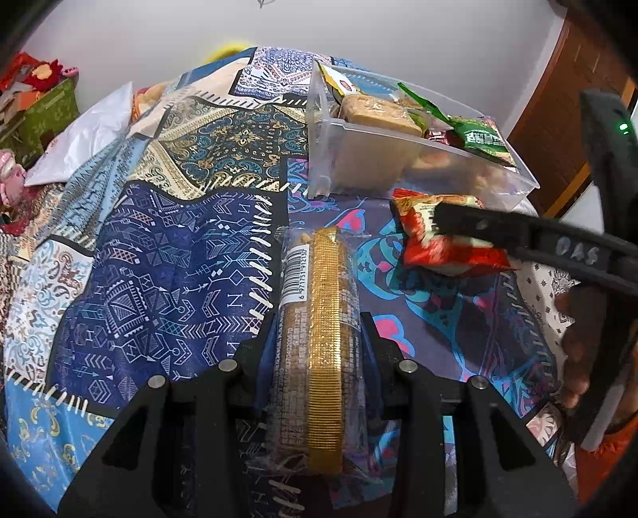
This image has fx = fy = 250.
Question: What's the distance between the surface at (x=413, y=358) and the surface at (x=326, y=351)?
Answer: Roughly 6.1 centimetres.

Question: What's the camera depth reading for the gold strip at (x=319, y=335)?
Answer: Roughly 9.3 centimetres.

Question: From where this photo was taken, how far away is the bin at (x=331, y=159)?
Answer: Roughly 16.9 centimetres.

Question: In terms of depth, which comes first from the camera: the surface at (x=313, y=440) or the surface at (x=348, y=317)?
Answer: The surface at (x=313, y=440).

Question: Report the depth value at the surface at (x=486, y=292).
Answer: Roughly 15.4 centimetres.

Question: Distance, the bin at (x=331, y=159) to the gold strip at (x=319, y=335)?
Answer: Roughly 12.7 centimetres.

